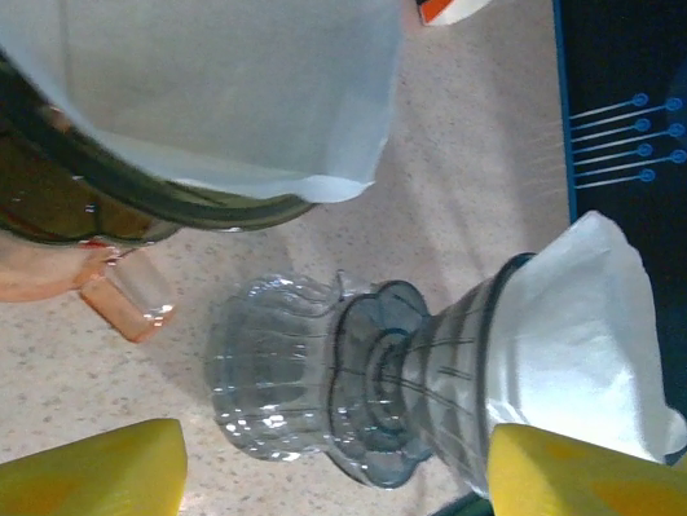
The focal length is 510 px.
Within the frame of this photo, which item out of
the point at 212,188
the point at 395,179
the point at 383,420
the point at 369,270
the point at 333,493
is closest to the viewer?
the point at 212,188

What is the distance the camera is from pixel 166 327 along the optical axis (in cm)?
26.5

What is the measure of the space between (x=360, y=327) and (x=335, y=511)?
183mm

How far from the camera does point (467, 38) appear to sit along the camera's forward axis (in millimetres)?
549

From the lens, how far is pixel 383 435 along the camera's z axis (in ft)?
0.743

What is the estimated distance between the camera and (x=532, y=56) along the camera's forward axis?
0.682 metres

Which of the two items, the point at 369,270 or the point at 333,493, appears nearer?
the point at 333,493

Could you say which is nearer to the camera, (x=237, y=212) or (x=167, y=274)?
(x=237, y=212)

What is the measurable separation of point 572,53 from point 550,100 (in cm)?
14.3

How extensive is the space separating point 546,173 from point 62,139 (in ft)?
2.238

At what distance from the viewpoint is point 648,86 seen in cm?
72.2

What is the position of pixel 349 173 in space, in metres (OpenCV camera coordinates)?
(0.001, -0.019, 0.113)

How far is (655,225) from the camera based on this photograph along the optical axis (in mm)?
709

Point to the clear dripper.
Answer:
(432,373)

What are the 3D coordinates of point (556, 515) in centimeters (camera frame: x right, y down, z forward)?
(2.8, 3.4, 6.6)

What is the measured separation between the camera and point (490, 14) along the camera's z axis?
598mm

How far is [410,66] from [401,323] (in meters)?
0.298

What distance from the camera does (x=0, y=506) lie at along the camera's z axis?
0.062 metres
